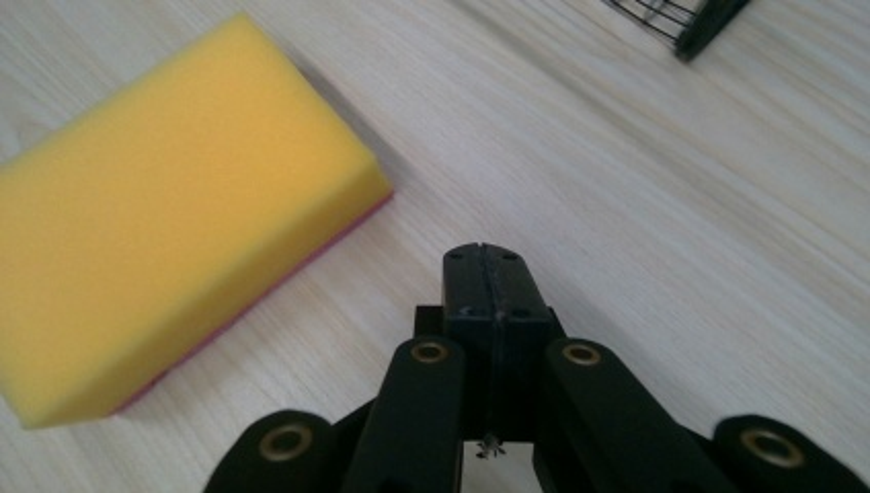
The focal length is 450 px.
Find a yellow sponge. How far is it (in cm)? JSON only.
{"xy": [191, 190], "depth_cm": 12.1}
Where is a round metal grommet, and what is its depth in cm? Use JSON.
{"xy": [772, 446], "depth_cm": 5.4}
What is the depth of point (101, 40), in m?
0.173
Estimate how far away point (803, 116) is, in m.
0.147
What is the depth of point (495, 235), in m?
0.143
